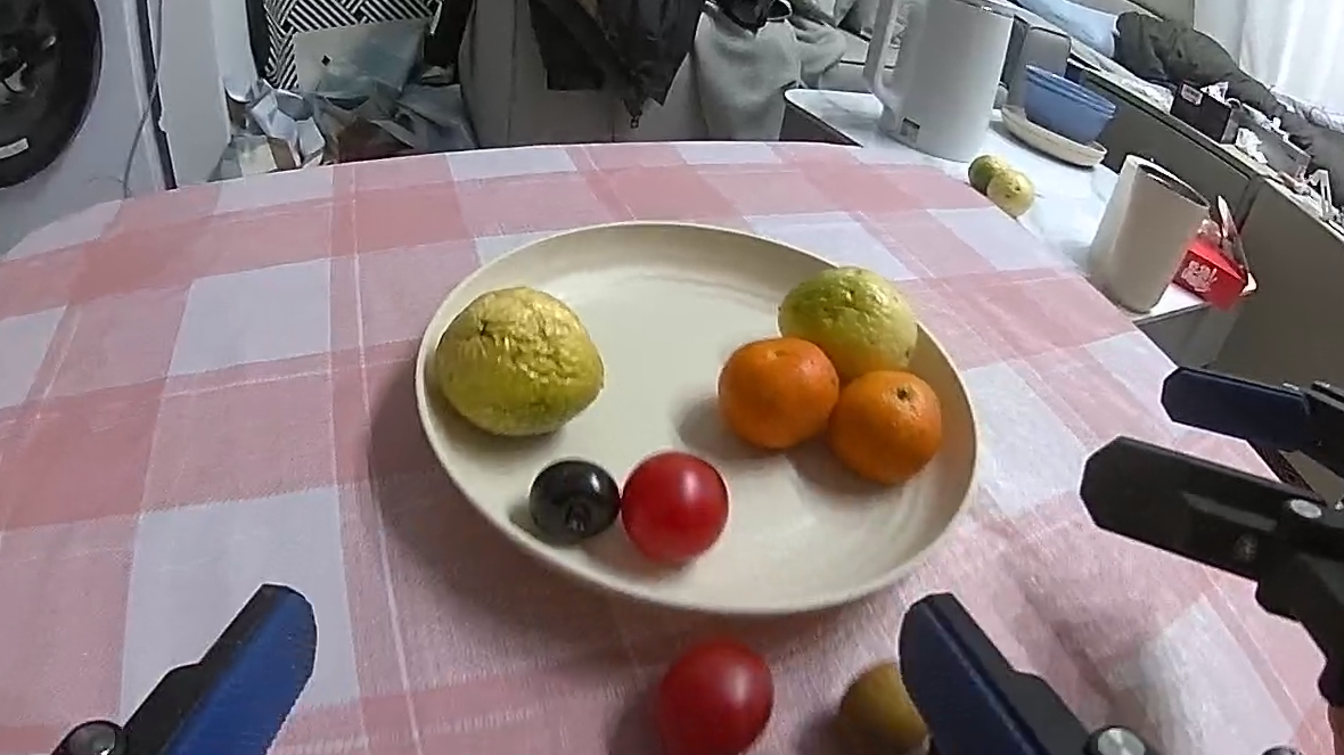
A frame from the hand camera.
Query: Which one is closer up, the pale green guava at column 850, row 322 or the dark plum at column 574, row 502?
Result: The dark plum, it seems.
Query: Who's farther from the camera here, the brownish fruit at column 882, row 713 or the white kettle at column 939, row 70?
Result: The white kettle is the more distant one.
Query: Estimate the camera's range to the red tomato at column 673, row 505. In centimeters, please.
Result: 22.5 cm or so.
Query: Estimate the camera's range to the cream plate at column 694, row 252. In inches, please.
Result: Somewhere near 14.7 in.
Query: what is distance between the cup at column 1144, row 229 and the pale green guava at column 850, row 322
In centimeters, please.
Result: Estimated: 62.8 cm.
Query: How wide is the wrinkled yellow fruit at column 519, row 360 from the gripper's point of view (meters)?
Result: Best guess: 0.058 m.
